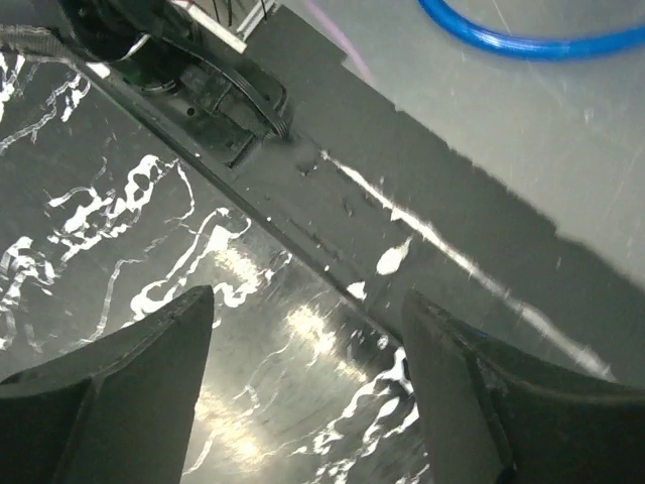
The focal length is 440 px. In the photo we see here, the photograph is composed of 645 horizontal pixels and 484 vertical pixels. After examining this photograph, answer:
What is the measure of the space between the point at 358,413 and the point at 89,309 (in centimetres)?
21.5

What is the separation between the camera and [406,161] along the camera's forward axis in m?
0.293

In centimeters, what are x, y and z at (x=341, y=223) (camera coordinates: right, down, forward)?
(1.3, -1.3, 30.0)

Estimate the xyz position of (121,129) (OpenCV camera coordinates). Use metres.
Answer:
(-0.155, -0.087, 0.332)

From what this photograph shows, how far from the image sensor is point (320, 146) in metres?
0.305

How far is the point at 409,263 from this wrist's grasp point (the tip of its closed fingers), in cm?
15.4

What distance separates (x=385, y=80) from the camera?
300 millimetres

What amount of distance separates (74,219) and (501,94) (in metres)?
0.324

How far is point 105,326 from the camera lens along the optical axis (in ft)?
1.059

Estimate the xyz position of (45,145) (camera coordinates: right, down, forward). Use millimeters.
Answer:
(-223, -77, 342)

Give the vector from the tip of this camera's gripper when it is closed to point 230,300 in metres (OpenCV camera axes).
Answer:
(-0.059, 0.023, 0.159)

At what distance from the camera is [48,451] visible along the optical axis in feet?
0.193

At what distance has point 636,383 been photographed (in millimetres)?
261

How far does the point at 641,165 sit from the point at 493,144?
0.088 m

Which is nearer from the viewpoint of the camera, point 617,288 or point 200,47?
point 617,288

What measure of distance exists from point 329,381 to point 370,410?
0.107ft

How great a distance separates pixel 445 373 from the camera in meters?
0.104

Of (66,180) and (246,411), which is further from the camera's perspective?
(66,180)

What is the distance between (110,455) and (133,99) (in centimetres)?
31.4

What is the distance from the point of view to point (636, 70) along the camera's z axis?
0.274 meters

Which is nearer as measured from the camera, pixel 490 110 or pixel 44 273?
pixel 490 110

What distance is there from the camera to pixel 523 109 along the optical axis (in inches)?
11.15

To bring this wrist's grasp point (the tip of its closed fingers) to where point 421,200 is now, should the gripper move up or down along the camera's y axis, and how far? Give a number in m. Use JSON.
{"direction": "up", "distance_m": 0.047}

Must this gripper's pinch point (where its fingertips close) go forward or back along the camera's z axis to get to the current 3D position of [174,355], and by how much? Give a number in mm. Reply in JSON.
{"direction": "back", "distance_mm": 38}

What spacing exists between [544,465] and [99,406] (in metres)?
0.070
